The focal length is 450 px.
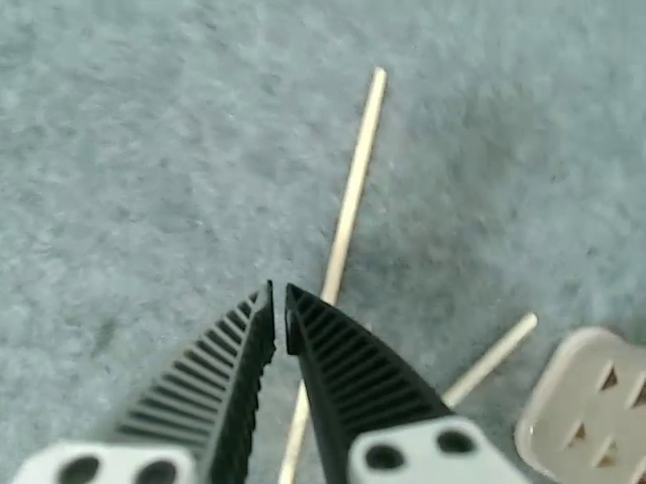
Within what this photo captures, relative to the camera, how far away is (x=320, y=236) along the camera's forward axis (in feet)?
0.64

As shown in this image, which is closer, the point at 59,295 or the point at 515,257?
the point at 59,295

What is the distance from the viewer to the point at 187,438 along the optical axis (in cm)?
7.8

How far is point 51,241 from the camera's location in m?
0.18

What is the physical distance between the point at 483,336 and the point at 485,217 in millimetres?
54

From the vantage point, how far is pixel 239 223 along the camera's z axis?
18.8 centimetres

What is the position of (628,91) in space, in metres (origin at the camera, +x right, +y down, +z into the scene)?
(0.147, -0.072, 0.218)

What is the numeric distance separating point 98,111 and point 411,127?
0.13 meters

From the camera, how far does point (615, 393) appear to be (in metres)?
0.18

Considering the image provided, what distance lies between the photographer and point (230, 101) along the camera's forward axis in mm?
187

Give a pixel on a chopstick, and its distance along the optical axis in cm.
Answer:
(354, 180), 19.3 cm

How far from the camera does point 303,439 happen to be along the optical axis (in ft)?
0.64

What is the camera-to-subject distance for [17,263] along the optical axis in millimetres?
175

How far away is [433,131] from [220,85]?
0.09 metres

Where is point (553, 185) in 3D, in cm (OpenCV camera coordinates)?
(10.7, -2.7, 21.2)

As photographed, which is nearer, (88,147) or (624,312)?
(88,147)

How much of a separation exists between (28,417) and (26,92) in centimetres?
12.6
